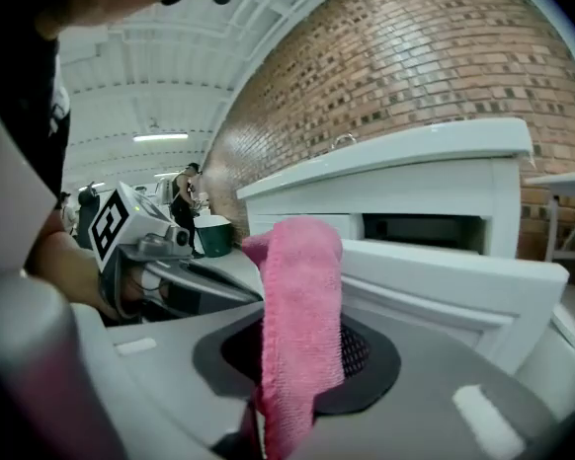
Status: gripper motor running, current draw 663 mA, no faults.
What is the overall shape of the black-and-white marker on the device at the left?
The marker is square.
Quick one: point (x=239, y=119) nearer the lens than the cloth @ (x=298, y=324)?
no
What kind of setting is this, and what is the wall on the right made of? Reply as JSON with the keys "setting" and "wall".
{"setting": "large indoor room", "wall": "brick"}
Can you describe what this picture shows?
A gripper holds a pink cloth in front of white furniture with an open drawer, while people stand in the background of a large room with a brick wall.
how far is it point (x=239, y=119) to the cloth @ (x=298, y=324)
Measure in m. A rough figure will do.
2.6
Tell me how far into the scene point (x=298, y=191) sits, measured from the camera. Measure in m. A rough figure will do.
0.5
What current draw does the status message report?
663 mA
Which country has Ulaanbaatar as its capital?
Ulaanbaatar is the capital of Mongolia.
Let me know the depth of point (x=240, y=101). Measure in m. A rough figure will do.
1.8
